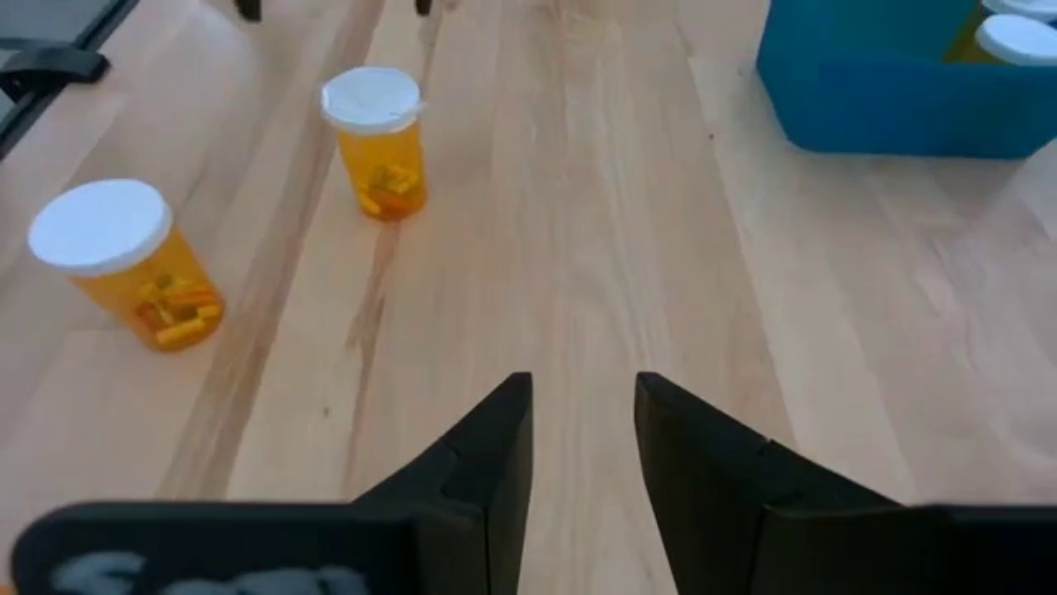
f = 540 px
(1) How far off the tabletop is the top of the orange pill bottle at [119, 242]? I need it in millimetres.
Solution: Around 66mm
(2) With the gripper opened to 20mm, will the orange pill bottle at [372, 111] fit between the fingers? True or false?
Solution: False
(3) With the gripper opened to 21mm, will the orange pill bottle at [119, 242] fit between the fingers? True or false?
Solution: False
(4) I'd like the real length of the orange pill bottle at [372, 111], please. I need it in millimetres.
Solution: Around 76mm
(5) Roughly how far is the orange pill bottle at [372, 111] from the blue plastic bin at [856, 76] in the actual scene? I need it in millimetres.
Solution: Around 261mm
